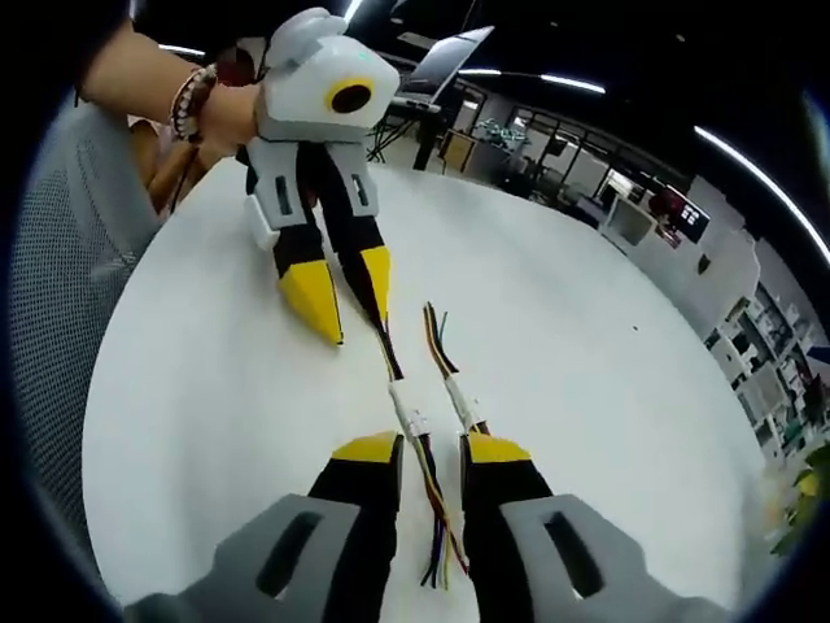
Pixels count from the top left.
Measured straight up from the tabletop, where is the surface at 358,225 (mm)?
around 53 mm
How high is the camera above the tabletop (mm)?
around 131 mm
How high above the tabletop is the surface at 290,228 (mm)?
around 58 mm
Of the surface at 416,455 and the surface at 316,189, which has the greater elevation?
the surface at 316,189
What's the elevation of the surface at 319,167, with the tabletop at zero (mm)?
around 79 mm
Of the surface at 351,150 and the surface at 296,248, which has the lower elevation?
the surface at 296,248
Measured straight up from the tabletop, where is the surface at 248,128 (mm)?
around 107 mm
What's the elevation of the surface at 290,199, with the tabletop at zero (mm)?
around 69 mm
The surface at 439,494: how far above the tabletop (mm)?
around 0 mm
